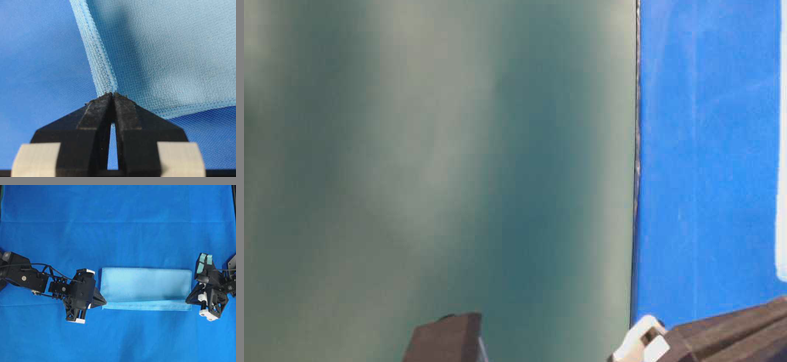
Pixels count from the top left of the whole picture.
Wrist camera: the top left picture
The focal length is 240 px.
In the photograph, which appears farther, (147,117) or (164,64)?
(164,64)

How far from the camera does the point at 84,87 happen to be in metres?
0.200

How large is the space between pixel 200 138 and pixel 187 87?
39 millimetres

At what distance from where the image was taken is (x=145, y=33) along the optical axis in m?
0.187

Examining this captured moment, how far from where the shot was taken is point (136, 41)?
0.613 ft

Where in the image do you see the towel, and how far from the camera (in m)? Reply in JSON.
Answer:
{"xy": [165, 48], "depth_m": 0.184}

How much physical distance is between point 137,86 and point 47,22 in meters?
0.097

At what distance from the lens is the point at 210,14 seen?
0.593 feet

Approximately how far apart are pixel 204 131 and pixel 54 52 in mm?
136

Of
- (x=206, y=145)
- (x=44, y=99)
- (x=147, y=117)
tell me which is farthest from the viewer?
(x=44, y=99)

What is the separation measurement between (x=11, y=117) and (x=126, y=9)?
14.7 centimetres

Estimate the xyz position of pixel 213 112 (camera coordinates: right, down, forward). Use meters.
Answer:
(0.072, 0.015, 0.179)

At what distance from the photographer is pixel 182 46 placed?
183 millimetres

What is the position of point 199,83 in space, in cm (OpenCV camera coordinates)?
(6.2, -0.6, 18.0)

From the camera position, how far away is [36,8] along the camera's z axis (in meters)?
0.210

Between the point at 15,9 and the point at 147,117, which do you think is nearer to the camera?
the point at 147,117

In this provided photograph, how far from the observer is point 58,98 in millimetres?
209

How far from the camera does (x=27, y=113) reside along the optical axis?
0.729ft
